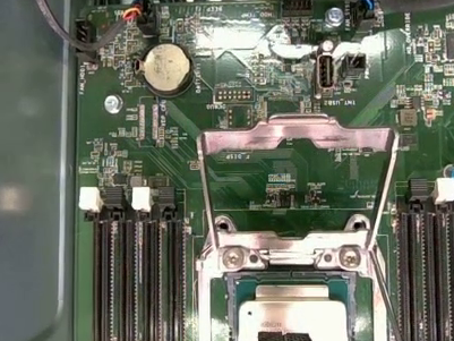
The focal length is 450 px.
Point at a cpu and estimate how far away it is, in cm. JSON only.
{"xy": [290, 320], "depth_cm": 17.2}
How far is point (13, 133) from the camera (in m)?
0.150
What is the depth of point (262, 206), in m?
0.186
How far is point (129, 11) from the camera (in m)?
0.172
